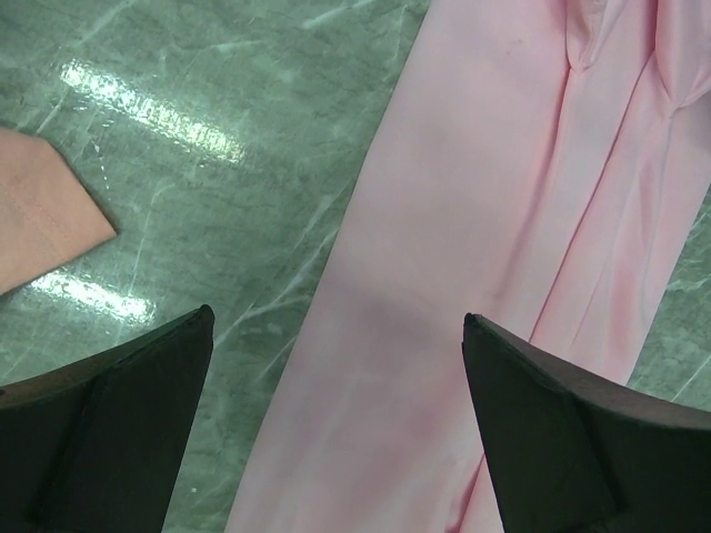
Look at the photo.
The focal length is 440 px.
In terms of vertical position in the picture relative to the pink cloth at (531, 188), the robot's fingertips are further down.
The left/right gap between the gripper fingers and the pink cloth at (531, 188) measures 0.114m right.
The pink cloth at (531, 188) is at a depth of 0.267m.
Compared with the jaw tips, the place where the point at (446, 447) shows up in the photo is lower.
